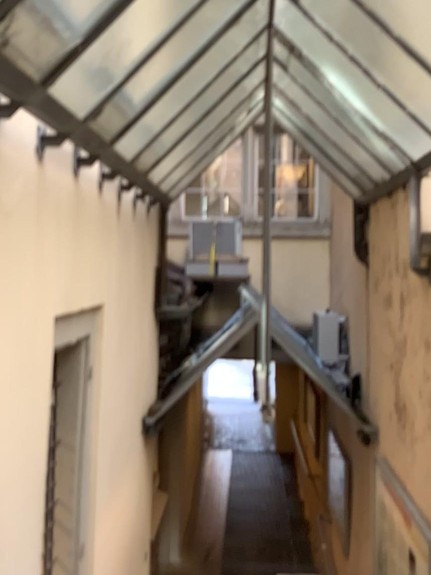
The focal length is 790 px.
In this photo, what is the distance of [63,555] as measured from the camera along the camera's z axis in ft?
14.0

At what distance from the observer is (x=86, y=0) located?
223 cm

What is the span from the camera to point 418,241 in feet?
13.8

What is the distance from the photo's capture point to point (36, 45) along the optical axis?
7.30ft

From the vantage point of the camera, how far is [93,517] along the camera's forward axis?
473 cm

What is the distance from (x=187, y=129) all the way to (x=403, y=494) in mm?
2454

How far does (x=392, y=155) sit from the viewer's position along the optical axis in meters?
4.19

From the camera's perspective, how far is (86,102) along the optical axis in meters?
3.01

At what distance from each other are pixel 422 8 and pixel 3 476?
2.10 metres

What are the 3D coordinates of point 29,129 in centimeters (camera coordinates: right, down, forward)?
(-69, -59, 287)

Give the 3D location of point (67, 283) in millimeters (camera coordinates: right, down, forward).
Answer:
(-702, -19, 3734)

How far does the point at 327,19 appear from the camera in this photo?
317 centimetres

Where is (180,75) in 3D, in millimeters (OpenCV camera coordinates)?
(-161, -978, 3613)

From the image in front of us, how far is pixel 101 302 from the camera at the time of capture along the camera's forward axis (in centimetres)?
447
